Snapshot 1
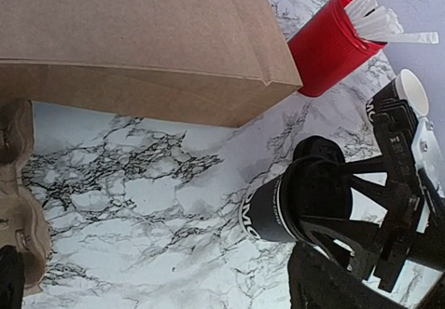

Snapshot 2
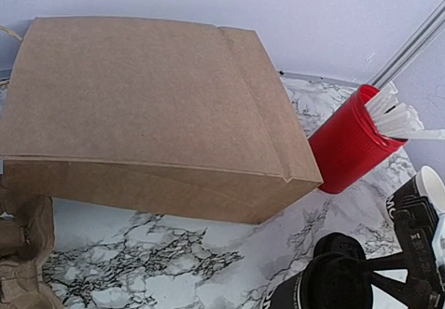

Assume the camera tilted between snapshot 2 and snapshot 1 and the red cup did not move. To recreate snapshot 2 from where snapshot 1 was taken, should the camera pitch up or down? up
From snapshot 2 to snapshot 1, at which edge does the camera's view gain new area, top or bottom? bottom
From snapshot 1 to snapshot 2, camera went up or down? up
